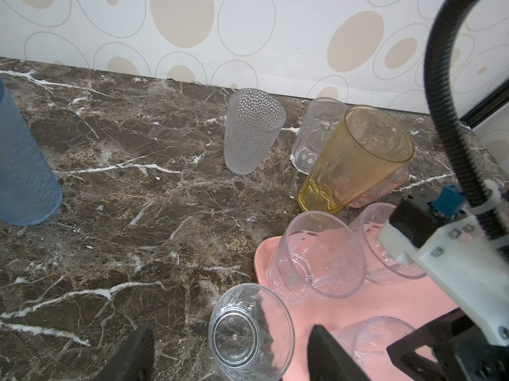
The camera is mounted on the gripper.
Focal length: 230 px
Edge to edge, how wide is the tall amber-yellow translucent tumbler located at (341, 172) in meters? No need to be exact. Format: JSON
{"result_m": 0.07}
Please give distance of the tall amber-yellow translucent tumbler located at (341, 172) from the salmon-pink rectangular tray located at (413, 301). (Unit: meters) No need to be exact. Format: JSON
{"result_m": 0.21}
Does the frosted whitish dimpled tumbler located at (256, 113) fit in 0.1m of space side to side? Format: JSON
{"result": true}
